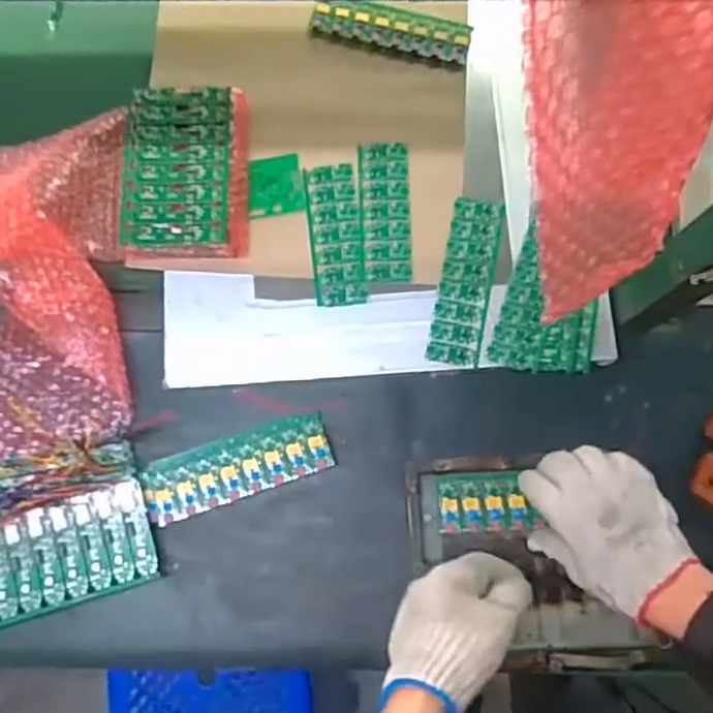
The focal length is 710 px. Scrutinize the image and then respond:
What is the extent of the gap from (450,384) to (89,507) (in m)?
0.336

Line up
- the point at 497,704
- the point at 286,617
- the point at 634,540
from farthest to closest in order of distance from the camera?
1. the point at 497,704
2. the point at 286,617
3. the point at 634,540

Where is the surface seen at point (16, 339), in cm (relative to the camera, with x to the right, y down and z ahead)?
(-32.0, -1.6, 67.1)

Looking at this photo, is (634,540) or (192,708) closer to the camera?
(634,540)

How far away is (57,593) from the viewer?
60.7cm

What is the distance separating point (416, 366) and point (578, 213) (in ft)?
1.086

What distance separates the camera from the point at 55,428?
0.651 metres

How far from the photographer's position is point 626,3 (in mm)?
252

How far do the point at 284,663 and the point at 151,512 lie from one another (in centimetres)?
18.2

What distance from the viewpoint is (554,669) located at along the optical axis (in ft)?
1.966

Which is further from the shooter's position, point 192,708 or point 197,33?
point 192,708

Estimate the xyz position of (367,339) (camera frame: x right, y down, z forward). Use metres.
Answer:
(0.010, -0.016, 0.655)

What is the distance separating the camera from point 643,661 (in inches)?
23.13

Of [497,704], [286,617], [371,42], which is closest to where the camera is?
[286,617]

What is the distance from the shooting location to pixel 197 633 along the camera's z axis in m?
0.629

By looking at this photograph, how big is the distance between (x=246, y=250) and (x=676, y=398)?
16.83 inches

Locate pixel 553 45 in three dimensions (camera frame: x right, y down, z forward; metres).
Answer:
(0.073, -0.116, 0.266)

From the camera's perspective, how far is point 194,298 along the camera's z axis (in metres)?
0.667

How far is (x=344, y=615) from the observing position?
0.626 meters

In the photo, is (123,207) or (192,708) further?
(192,708)

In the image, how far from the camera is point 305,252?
67.3cm

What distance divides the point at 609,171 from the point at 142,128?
478 millimetres

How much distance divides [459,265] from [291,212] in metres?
0.166
